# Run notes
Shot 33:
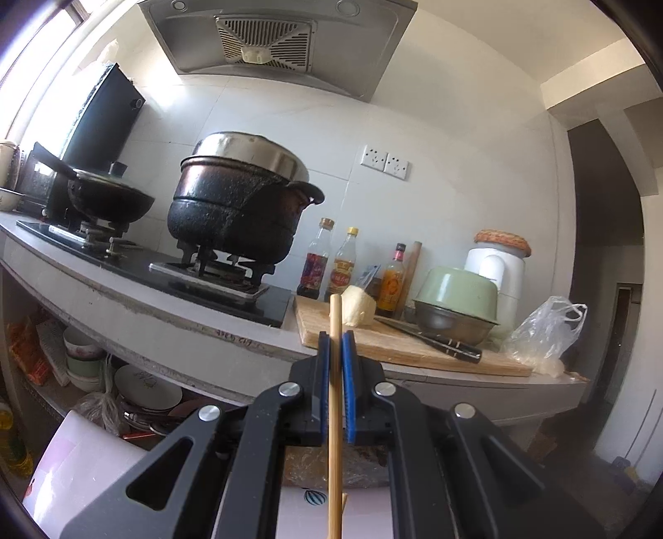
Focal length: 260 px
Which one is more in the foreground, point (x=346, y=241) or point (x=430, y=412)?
Point (x=430, y=412).
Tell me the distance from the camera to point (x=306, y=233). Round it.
Around 32 in.
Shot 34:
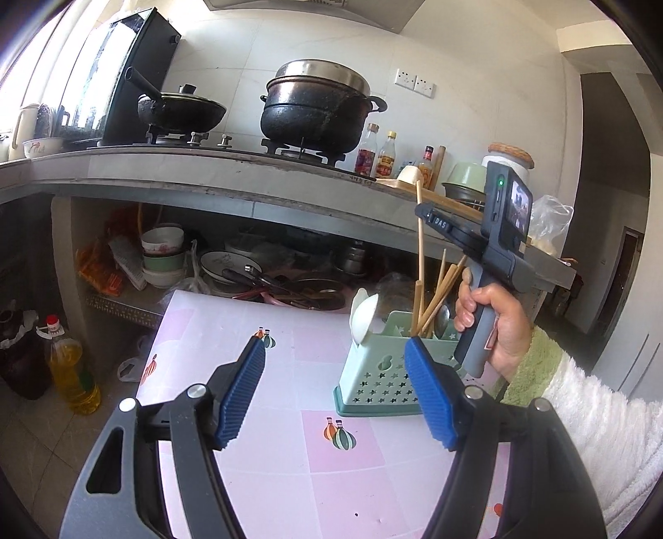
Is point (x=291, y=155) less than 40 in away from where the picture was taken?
Yes.
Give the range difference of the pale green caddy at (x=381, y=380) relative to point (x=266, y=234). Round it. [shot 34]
Around -23 in.
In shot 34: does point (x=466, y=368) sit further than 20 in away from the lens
No.
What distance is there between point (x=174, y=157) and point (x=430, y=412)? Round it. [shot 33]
Around 41 in.
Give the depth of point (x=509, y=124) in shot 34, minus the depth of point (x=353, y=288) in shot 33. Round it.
18 in.
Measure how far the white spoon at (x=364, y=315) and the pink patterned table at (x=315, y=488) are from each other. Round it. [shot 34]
Around 8 in.
